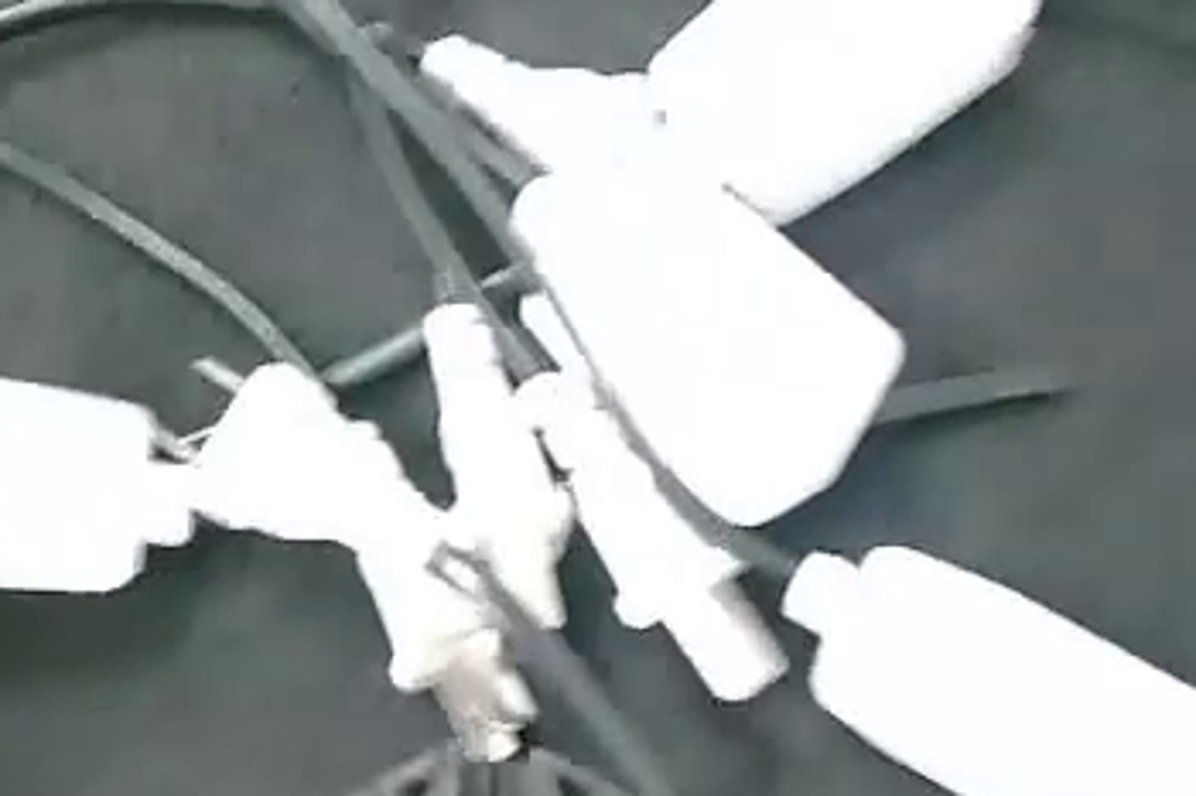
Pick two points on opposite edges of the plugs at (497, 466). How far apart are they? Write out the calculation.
Real size ≈ 1.4 cm
Opposite edges: (451, 474), (545, 458)
Size in pixels = √((545 - 451)² + (474 - 458)²) = 95 px
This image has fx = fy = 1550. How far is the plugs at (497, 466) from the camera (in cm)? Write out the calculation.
Distance from the camera = focal length · real size / size in pixels = 1550 · 1.4 / 95 = 22.8 cm
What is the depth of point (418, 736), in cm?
22.9
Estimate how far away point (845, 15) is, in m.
0.22
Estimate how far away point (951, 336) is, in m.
0.23
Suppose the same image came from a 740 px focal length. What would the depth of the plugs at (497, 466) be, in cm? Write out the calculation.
Distance from the camera = focal length · real size / size in pixels = 740 · 1.4 / 95 = 10.9 cm
